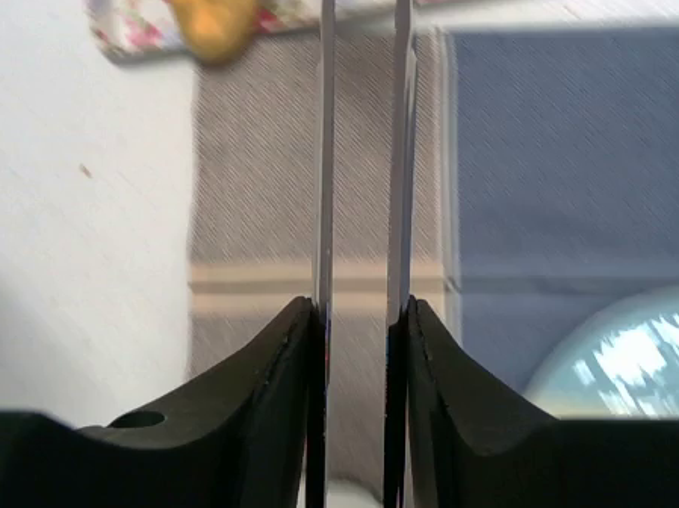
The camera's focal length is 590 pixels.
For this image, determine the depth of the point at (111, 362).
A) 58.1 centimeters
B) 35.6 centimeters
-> B
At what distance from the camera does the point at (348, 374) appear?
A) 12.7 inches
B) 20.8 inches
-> A
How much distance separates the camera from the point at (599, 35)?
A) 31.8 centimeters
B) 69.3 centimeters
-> A
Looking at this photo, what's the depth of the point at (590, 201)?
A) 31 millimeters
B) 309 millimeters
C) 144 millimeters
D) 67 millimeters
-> B
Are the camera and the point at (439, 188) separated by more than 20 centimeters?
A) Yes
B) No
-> A
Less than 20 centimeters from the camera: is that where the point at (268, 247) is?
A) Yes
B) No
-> B
